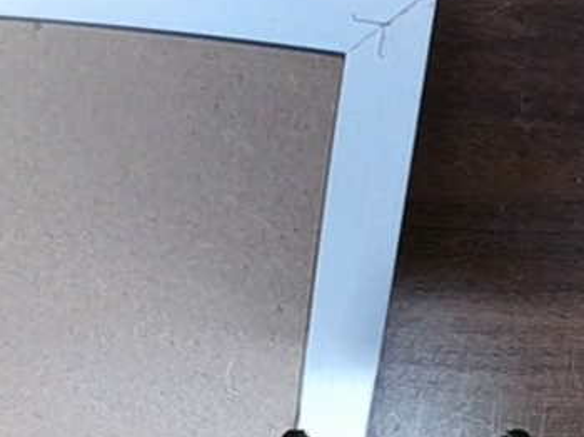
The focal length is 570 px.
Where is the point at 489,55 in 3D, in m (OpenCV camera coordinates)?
(0.042, -0.035, 0.112)

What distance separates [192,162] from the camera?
121 mm

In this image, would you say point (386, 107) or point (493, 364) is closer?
point (386, 107)

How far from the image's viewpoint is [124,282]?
130mm

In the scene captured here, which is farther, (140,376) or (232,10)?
(140,376)

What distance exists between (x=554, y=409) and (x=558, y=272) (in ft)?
0.121

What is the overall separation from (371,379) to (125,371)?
0.199 feet

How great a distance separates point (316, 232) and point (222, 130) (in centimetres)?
2.9

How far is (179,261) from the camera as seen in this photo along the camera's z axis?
0.126 meters

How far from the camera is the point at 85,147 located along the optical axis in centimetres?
12.5

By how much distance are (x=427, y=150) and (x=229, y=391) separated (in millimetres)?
72

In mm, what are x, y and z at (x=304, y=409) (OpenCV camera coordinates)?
(2, 44, 127)

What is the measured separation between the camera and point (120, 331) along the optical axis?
133mm

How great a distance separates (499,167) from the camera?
0.116m

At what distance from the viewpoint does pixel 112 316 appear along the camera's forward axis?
0.436 feet

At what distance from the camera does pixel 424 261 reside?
4.88 inches

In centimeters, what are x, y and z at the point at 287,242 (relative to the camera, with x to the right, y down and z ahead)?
(-0.1, 0.5, 12.0)

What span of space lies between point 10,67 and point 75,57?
20 mm

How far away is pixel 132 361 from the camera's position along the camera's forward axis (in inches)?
5.30

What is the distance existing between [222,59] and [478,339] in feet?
0.279

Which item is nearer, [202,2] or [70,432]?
[202,2]
